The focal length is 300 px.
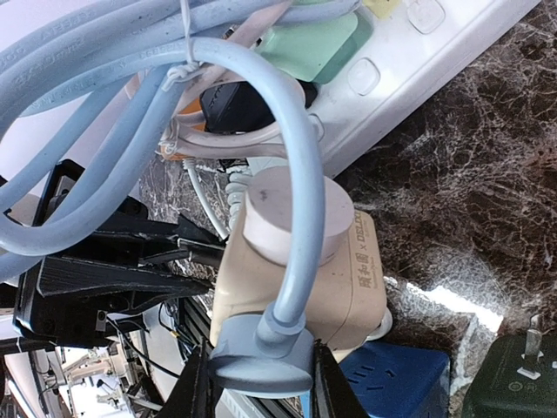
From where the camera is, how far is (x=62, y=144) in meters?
0.082

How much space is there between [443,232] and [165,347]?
0.608 metres

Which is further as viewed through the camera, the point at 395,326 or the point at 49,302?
the point at 395,326

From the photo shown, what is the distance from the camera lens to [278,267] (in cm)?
9.1

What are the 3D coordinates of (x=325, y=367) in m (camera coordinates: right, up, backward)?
(0.016, -0.046, -0.077)

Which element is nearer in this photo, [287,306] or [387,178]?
[287,306]

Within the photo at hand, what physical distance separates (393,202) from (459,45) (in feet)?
0.287

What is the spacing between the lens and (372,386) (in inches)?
4.68

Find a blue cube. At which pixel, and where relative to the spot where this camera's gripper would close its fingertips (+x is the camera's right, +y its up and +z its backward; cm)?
[396, 382], offset (5.9, -3.0, -2.3)

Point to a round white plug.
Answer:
(287, 219)

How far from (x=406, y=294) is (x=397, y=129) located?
0.090m

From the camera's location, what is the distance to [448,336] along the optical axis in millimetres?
128

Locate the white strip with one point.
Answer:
(409, 78)

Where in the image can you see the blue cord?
[296,192]

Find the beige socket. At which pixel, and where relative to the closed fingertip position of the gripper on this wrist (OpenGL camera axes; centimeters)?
(339, 287), offset (2.2, 2.7, 0.2)

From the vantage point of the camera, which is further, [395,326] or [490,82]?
[395,326]

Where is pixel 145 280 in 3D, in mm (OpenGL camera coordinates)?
(-50, -29, -110)

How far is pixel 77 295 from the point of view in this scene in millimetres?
111

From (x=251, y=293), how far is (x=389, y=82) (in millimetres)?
104

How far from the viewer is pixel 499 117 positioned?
0.332 feet

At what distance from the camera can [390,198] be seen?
154mm

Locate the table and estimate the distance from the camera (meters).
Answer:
(471, 173), 0.116 meters

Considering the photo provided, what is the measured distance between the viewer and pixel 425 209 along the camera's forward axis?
138 millimetres
